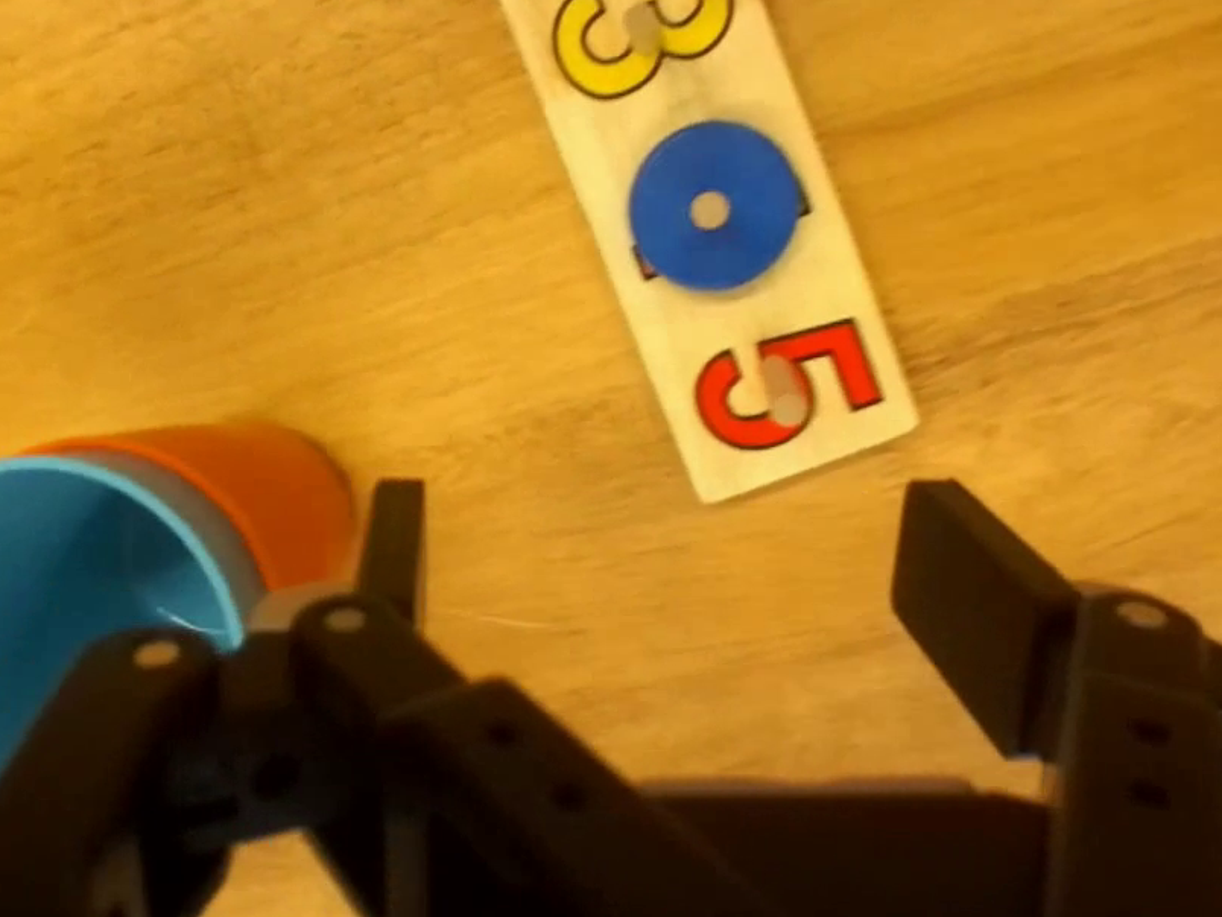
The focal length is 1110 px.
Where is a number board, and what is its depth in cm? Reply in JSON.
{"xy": [617, 139], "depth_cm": 26.1}
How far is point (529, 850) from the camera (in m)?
0.080
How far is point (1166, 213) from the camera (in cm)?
25.1
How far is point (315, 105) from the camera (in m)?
0.285
